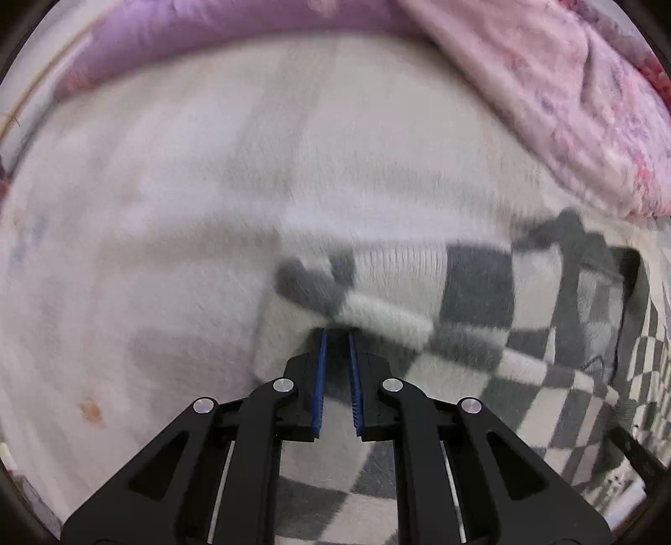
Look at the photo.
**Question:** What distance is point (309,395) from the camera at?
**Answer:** Approx. 73 mm.

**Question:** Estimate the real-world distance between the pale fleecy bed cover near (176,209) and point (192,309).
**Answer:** Approx. 76 mm.

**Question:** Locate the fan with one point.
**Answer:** No fan in view, so I can't say.

